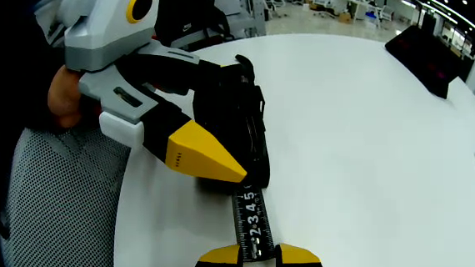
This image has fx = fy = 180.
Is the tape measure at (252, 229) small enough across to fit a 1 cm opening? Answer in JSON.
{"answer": false}
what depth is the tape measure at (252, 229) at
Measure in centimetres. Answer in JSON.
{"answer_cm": 11.1}
